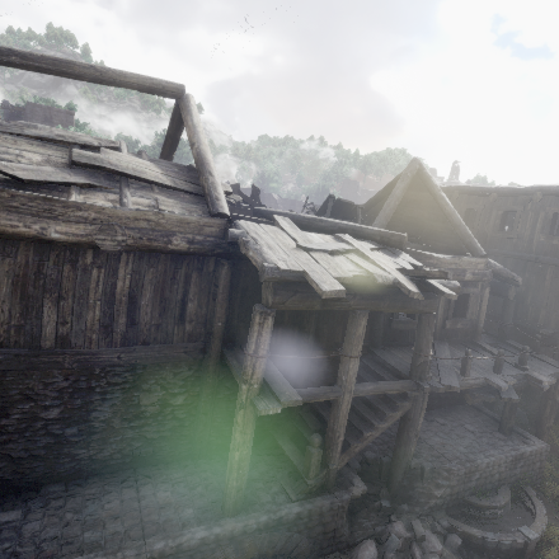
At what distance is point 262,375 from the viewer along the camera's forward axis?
7.95 m

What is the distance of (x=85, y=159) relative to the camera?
8.95 m

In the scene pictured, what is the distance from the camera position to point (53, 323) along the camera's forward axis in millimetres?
8306

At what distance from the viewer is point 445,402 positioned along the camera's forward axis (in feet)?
46.4

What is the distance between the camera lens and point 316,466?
906 centimetres

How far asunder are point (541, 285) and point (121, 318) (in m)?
16.0

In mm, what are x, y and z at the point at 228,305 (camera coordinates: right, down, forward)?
(-1159, 643, 9731)

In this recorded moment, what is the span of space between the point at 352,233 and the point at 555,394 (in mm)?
9546

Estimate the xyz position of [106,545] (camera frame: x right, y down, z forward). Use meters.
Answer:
(-3.11, 4.84, 7.47)

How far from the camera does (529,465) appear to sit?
11.5 metres

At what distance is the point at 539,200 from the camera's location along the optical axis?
16294 mm

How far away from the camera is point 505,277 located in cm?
1411

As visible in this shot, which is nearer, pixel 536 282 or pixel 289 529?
pixel 289 529

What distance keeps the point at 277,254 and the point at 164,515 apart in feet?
18.8

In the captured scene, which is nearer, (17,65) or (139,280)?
(139,280)

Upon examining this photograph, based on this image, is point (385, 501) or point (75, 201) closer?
point (75, 201)

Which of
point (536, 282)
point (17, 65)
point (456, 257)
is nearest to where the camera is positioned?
point (17, 65)

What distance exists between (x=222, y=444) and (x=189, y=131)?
26.9 feet

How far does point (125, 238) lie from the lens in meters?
8.52

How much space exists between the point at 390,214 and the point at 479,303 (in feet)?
14.8

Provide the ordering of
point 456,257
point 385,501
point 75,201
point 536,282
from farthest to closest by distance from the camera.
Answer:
point 536,282 → point 456,257 → point 385,501 → point 75,201

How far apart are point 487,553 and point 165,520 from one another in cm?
809

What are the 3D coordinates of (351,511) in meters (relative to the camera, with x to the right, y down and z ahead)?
(1.88, 6.06, 10.04)
